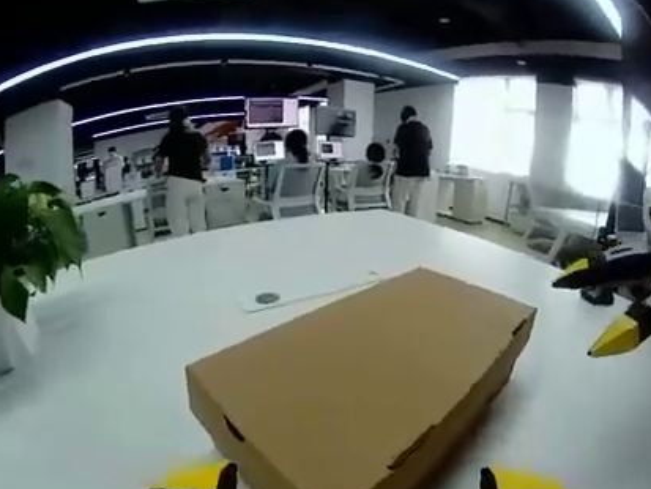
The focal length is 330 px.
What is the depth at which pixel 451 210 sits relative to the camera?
14.893 ft

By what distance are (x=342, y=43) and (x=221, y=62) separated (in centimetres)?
184.4

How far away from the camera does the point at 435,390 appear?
186mm

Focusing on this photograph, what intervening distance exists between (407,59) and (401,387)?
5.114m

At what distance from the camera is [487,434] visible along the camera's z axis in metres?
0.241

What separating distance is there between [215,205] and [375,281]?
8.519ft

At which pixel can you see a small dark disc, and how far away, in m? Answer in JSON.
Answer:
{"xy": [267, 298], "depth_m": 0.530}

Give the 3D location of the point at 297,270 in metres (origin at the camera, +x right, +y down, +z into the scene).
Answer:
(-0.056, 0.051, 0.657)

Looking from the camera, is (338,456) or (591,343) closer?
(338,456)

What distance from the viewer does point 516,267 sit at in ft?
2.259

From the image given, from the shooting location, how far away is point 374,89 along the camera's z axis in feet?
19.915

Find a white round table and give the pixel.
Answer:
[76, 409]

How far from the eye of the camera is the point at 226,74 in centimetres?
526.1

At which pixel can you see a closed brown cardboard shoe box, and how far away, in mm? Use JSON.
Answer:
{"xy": [368, 393], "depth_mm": 187}

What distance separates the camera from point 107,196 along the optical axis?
14.150 ft

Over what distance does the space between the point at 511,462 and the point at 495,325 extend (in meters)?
0.126

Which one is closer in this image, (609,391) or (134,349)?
(609,391)

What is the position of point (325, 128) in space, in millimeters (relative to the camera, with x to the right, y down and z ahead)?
(-23, -1329, 3638)

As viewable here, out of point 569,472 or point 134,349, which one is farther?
point 134,349

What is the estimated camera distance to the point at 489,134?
14.219ft
